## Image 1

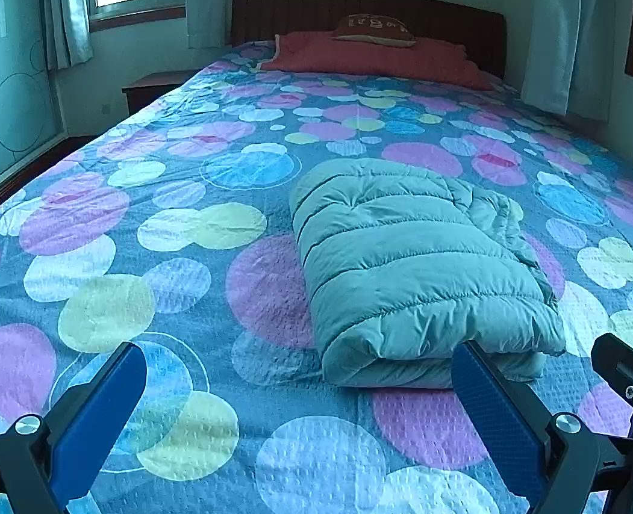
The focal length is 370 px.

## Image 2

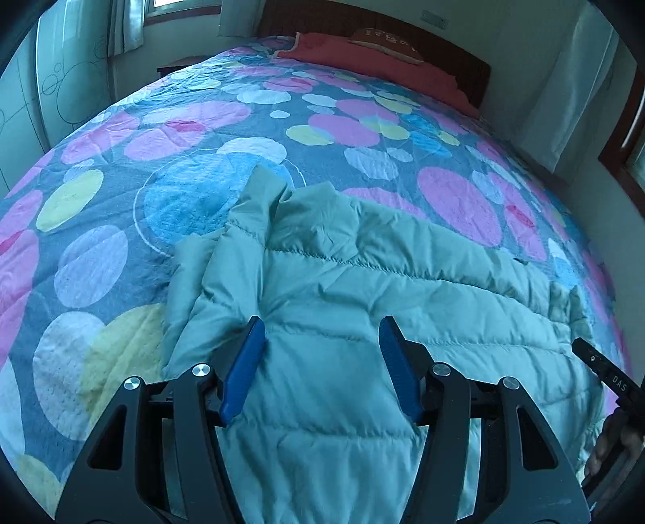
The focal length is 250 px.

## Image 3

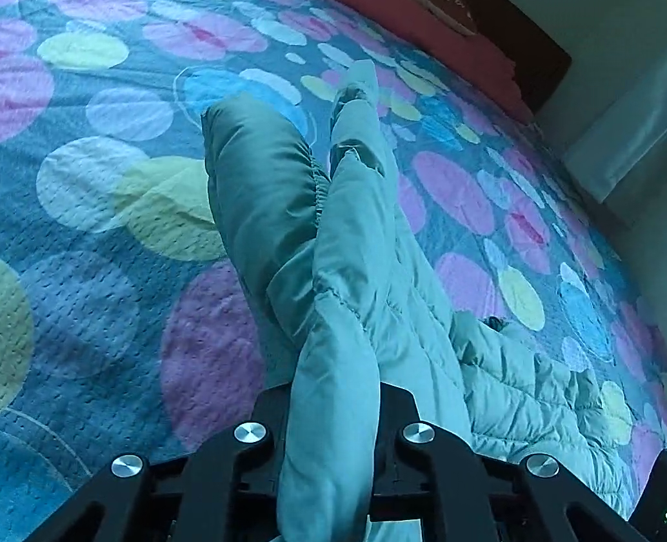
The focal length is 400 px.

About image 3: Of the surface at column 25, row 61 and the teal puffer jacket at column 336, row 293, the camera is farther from the surface at column 25, row 61.
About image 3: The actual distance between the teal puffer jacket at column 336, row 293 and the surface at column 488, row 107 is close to 48.9 in.
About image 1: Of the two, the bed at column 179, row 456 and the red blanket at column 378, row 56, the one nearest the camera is the bed.
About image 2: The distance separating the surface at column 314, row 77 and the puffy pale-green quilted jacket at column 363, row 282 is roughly 27.9 in.
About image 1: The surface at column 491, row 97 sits 48.0 in from the camera.
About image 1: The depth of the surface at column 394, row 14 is 62.1 in.
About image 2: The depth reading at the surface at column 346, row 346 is 4.8 in.
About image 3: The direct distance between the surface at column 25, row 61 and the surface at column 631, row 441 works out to 33.9 in.
